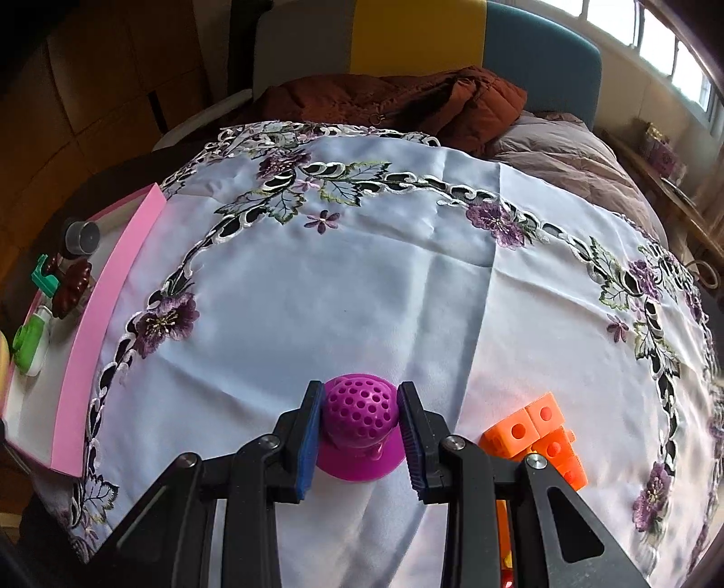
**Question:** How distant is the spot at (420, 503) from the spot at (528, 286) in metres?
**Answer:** about 0.163 metres

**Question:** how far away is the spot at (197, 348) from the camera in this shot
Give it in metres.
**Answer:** about 0.150 metres

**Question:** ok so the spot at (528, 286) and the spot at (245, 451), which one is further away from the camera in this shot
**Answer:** the spot at (528, 286)

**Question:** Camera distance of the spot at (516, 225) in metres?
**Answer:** about 0.213 metres

